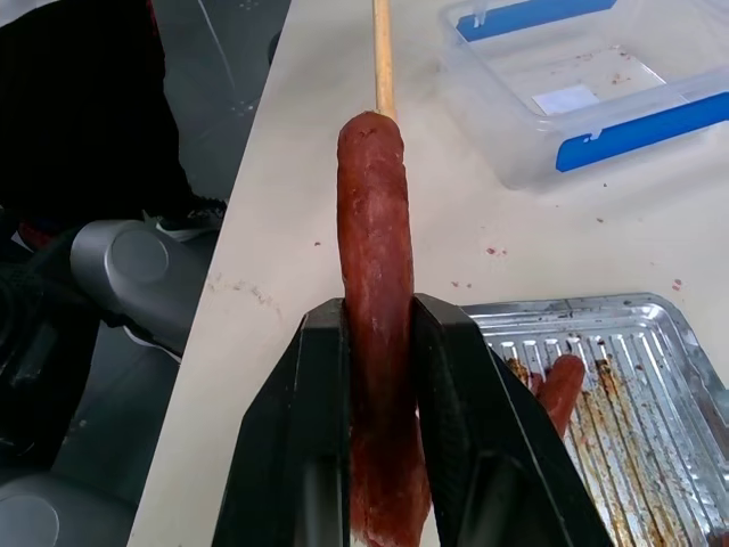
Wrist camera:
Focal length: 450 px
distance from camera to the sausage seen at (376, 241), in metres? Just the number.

0.088

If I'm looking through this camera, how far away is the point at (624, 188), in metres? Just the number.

0.320

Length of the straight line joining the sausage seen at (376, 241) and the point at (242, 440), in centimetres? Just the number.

4.4

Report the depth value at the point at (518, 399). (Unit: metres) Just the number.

0.064

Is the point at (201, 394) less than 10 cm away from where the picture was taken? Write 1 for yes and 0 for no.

0

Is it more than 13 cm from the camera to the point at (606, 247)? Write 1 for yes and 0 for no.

1

